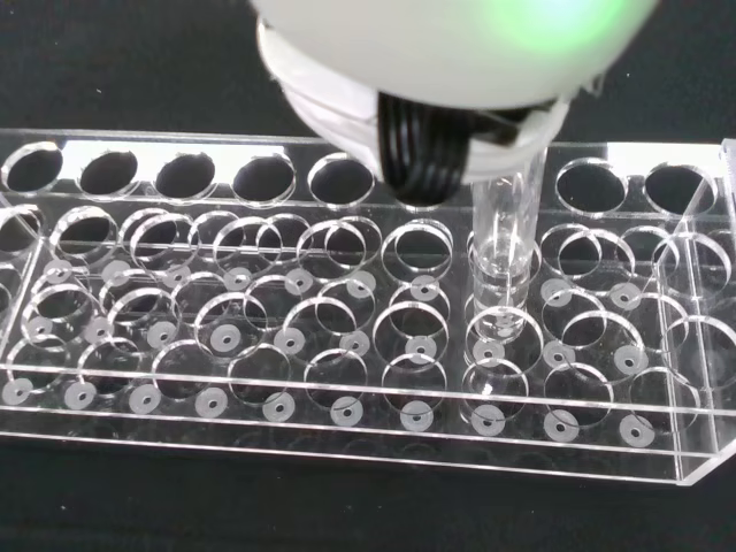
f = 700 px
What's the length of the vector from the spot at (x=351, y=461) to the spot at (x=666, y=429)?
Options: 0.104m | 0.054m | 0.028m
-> 0.104m
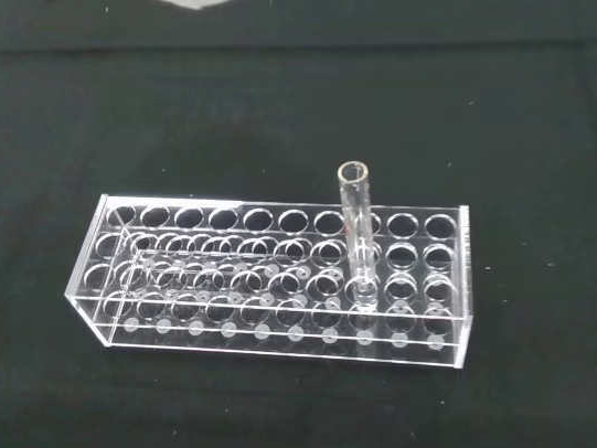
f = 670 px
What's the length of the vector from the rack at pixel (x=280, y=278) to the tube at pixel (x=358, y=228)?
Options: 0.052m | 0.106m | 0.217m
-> 0.106m
